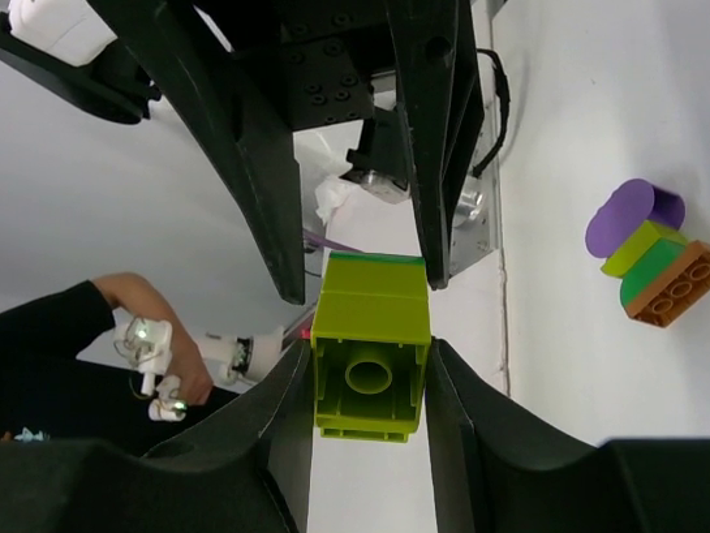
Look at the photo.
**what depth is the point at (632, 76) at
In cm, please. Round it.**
41 cm

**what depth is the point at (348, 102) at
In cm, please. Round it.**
21 cm

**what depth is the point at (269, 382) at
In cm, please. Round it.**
11 cm

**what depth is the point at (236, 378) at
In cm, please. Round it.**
122 cm

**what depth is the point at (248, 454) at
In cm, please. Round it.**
7 cm

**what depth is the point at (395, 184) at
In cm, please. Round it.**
54 cm

